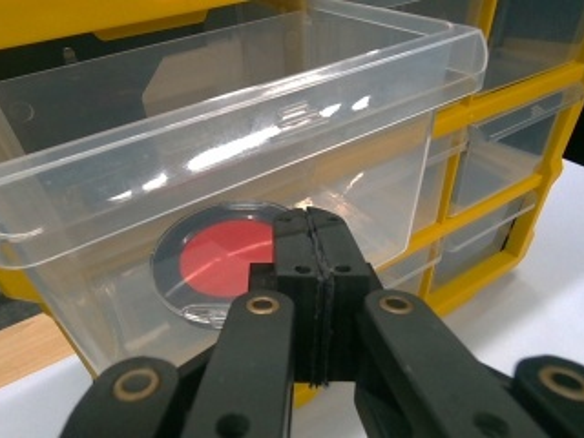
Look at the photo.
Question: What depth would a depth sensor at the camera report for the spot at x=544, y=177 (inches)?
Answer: It's about 14.2 inches away.

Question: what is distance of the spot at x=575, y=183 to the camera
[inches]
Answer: That's 21.6 inches.

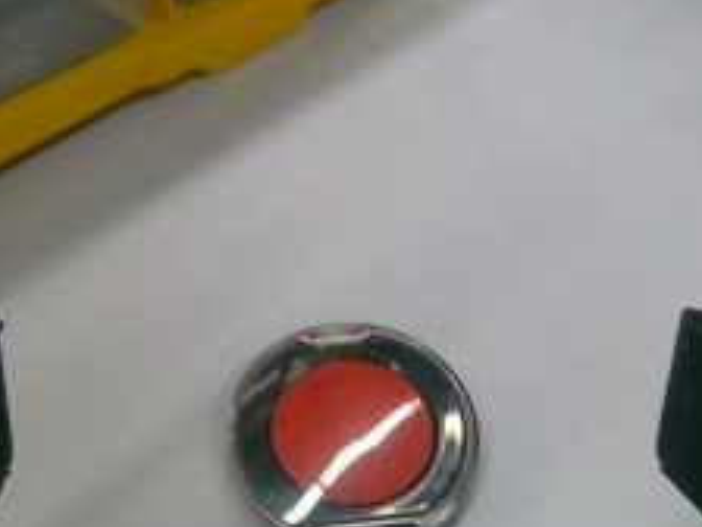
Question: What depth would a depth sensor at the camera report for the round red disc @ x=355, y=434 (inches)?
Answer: It's about 6.6 inches away.

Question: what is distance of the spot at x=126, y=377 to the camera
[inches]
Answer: That's 7.2 inches.

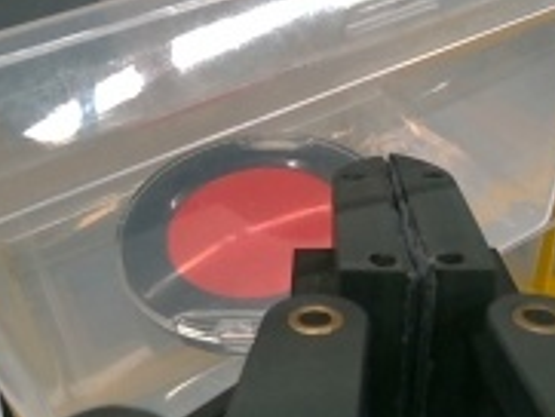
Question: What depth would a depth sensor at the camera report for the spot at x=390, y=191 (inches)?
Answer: It's about 4.3 inches away.

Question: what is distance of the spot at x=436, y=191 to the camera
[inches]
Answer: That's 4.2 inches.

